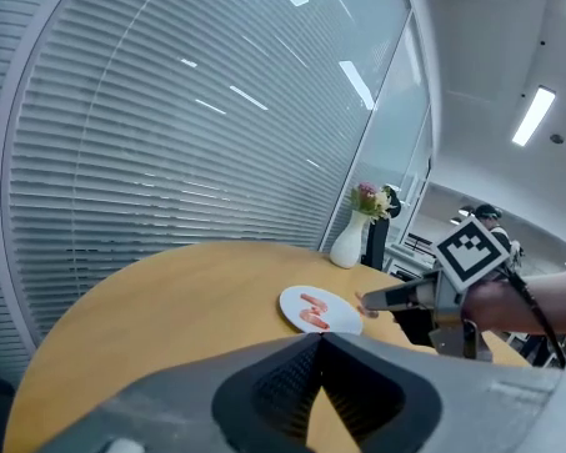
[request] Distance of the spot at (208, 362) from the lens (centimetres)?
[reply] 7.1
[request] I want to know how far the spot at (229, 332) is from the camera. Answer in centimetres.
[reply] 21.2
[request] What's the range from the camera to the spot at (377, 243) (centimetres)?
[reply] 96.8
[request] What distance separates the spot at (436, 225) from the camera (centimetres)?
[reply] 331.3
